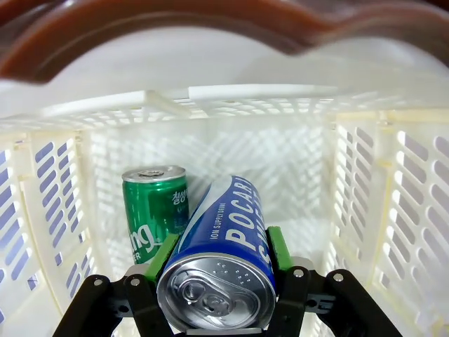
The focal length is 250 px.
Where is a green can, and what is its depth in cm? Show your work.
Position in the image: (156, 210)
Edge pixels: (127, 217), (188, 210)
Span in pixels = √((188 − 127)² + (217 − 210)²) = 61 px
Real span ≈ 4.8 cm
Distance = focal length × real span / span in pixels = 250 × 4.8 / 61 = 19.7 cm
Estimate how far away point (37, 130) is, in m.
0.143
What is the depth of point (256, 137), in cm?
21.6
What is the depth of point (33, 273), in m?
0.132
